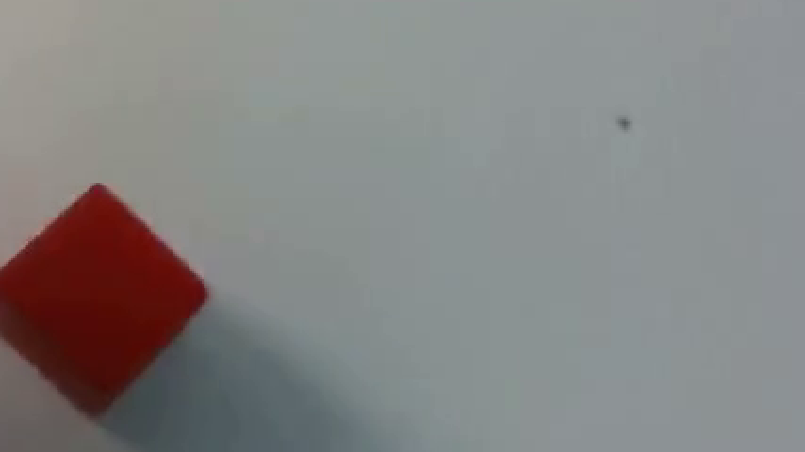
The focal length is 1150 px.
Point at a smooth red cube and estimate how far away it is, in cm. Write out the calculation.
Location: (95, 298)
Endpoints: (33, 240), (152, 358)
Apparent size = sqrt((152 - 33)**2 + (358 - 240)**2) = 168 px
Actual size ~ 5.0 cm
Depth = focal length * actual size / apparent size = 1150 * 5.0 / 168 = 34.2 cm
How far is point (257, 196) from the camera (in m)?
0.416
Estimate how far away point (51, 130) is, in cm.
40.4
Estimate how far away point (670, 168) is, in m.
0.460
